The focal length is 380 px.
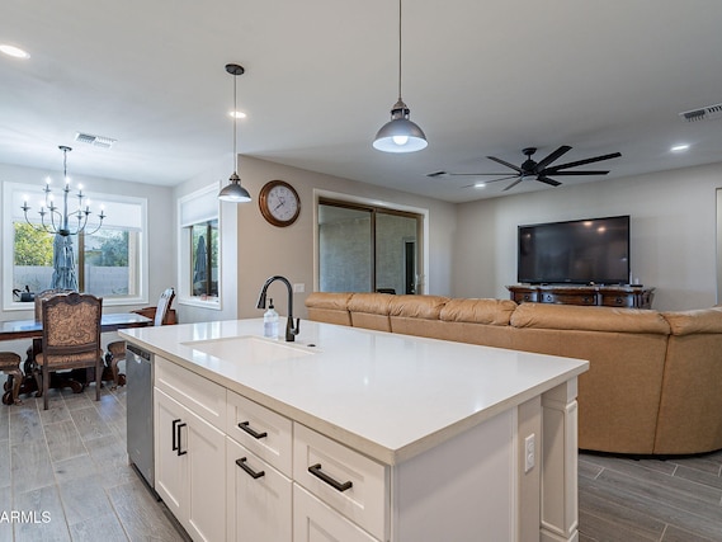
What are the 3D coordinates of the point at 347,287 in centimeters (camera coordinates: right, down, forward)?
(-21, 25, 585)

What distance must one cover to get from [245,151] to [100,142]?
1451 millimetres

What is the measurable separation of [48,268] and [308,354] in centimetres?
518

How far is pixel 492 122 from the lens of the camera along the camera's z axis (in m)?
3.58

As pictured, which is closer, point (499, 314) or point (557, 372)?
point (557, 372)

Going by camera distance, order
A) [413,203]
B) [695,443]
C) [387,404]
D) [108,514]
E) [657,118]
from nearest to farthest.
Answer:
1. [387,404]
2. [108,514]
3. [695,443]
4. [657,118]
5. [413,203]

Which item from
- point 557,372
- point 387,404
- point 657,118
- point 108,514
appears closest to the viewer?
point 387,404

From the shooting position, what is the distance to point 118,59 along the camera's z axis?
251 centimetres

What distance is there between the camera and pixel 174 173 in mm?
5294

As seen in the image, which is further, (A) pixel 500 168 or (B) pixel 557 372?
(A) pixel 500 168

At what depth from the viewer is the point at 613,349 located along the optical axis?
2365 mm

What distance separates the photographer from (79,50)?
7.86 feet

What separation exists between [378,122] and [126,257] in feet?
14.6

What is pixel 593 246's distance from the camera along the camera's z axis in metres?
5.54

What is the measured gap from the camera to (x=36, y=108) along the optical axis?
3215 millimetres

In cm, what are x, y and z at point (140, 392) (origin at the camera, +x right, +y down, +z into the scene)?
(-128, 71, 223)

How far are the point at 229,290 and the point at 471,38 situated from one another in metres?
3.62

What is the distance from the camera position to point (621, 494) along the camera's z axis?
83.0 inches

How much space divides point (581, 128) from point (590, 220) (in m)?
2.27

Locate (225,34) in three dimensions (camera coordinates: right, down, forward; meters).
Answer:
(-0.80, -1.39, 2.26)

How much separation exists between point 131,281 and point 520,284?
20.3ft

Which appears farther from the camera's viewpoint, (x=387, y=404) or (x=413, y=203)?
(x=413, y=203)

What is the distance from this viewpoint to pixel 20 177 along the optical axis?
191 inches
